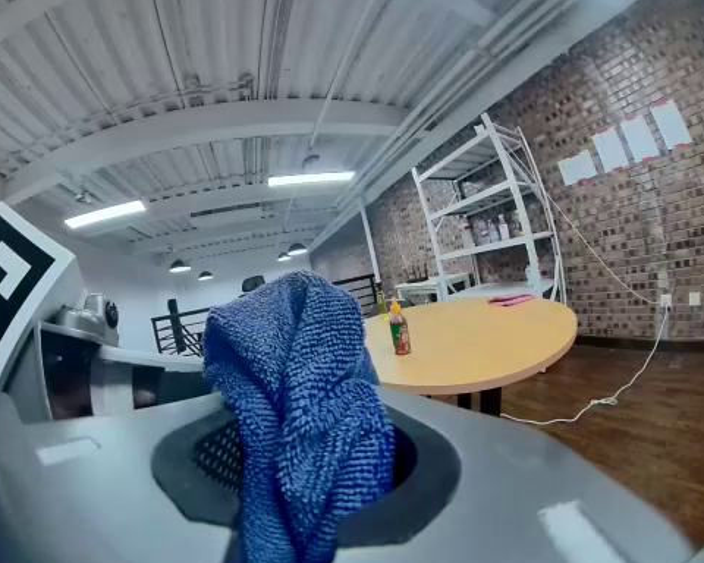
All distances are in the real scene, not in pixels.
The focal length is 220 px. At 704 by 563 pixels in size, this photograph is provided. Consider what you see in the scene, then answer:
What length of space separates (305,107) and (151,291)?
18.011 ft

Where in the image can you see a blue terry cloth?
(286,389)

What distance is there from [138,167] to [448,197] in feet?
13.25

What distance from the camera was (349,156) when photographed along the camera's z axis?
341.3cm

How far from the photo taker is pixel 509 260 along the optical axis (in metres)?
2.13

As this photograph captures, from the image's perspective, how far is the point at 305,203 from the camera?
4623 millimetres

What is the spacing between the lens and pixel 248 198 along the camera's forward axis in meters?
3.40

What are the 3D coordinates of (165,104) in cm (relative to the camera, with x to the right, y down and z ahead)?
(-170.2, -170.9, 128.2)

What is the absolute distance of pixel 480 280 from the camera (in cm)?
251.5

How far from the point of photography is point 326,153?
315.1 centimetres

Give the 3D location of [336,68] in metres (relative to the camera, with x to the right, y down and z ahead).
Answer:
(-0.062, -2.068, 1.644)

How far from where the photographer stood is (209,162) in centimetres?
242.1

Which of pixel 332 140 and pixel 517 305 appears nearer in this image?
pixel 517 305

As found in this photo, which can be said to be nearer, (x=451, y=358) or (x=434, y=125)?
(x=451, y=358)

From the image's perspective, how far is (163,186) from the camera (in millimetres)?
2500

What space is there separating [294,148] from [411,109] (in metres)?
1.70

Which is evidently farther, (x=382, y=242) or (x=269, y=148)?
(x=382, y=242)

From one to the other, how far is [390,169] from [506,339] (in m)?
3.50
